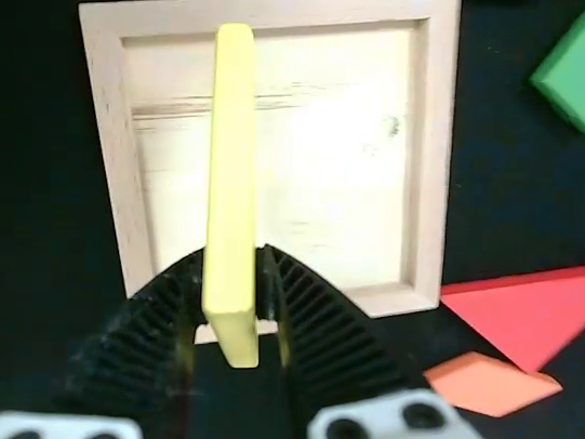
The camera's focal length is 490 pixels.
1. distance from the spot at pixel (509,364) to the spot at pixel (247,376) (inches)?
5.2 inches
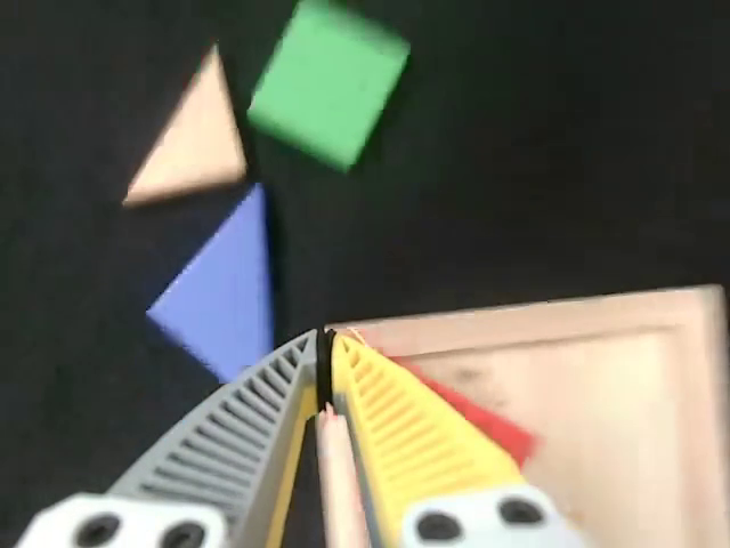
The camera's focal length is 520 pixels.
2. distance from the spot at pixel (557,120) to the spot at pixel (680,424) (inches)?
4.0 inches
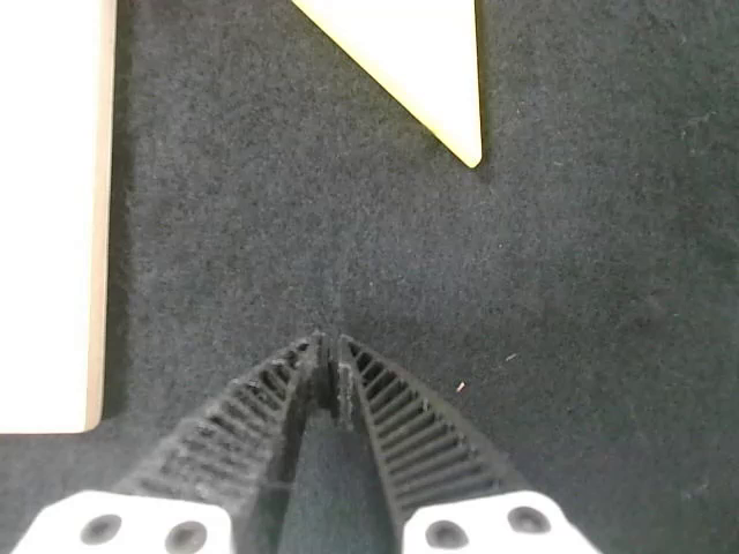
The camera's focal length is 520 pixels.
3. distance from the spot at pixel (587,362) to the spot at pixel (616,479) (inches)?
1.2 inches
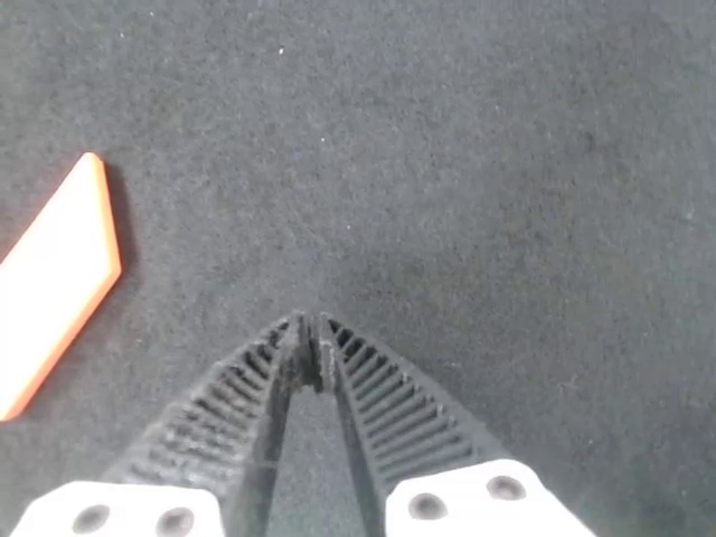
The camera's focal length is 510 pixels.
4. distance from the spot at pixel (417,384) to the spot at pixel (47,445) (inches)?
4.2 inches
